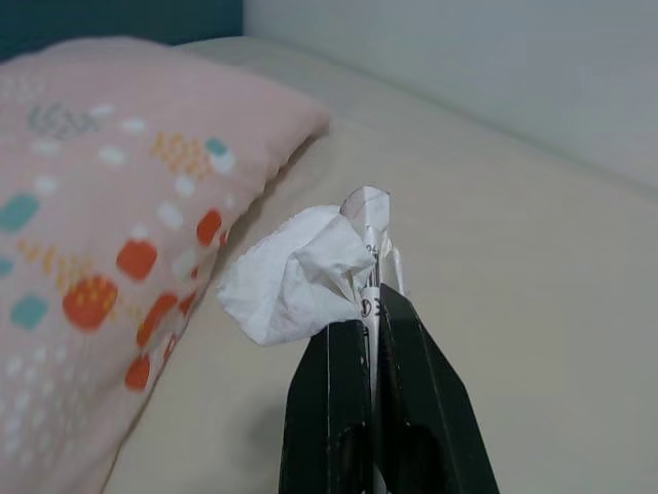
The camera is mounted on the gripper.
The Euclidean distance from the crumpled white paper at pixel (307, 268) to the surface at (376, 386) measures 1.1 inches.
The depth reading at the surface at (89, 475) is 10.4 inches.
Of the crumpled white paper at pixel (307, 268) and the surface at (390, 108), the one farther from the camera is the surface at (390, 108).
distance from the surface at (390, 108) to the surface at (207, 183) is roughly 21.0 inches
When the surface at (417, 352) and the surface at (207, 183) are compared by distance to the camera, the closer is the surface at (417, 352).
